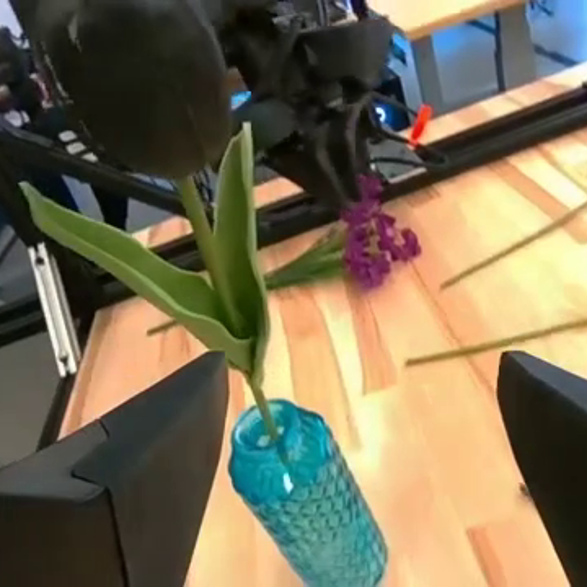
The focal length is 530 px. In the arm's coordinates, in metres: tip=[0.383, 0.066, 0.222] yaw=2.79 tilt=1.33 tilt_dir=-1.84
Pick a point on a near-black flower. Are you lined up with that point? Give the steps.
Near-black flower: pixel (134, 82)
Where the gripper would land if lowered vertically: below the image
Offset right in the image ~ -0.025 m
Offset up in the image ~ 0.019 m
Image right, in the arm's axes = (cos(yaw), sin(yaw)) = (cos(2.79), sin(2.79)) = (-0.939, 0.344)
Image up, in the arm's axes = (-sin(yaw), cos(yaw)) = (-0.344, -0.939)
Move = offset right * image right + offset up * image up = -0.025 * (-0.939, 0.344) + 0.019 * (-0.344, -0.939) = (0.017, -0.026) m
Goal = tip + move = (0.383, 0.066) + (0.017, -0.026) = (0.400, 0.040) m
Length of the move = sqrt(0.017**2 + (-0.026)**2) = 0.031 m
Lined up (within 0.02 m)? 0.031 >= 0.02, so no
